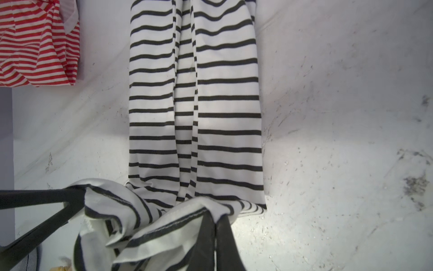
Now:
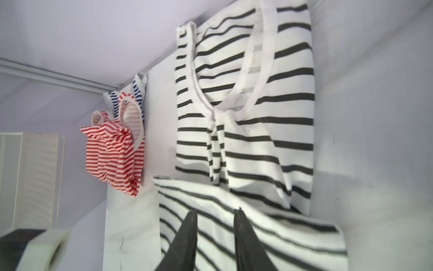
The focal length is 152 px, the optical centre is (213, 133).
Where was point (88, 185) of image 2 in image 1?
out of view
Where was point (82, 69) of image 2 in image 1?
out of view
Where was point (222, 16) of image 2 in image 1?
out of view
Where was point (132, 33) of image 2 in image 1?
out of view
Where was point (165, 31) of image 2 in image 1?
out of view
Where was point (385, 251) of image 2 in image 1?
[288, 20]
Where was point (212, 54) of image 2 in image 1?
out of view
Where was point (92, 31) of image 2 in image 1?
out of view
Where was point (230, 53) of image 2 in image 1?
out of view
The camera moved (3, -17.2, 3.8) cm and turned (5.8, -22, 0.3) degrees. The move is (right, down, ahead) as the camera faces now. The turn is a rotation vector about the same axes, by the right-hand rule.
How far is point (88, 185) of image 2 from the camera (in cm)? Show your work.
Same point in image 1: out of view, so can't triangulate
Depth by eye ≈ 51.7 cm
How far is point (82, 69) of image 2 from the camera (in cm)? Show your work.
Same point in image 1: out of view, so can't triangulate
Depth by eye ≈ 44.4 cm
